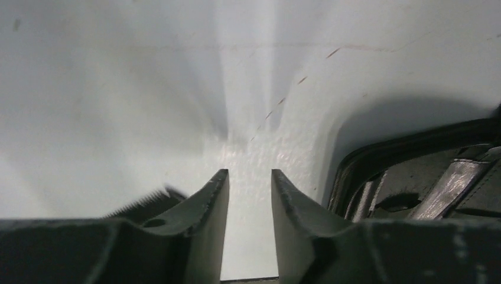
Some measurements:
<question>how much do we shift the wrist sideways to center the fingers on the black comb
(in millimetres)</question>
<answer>left 67 millimeters</answer>
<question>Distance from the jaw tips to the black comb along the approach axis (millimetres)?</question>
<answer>roughly 8 millimeters</answer>
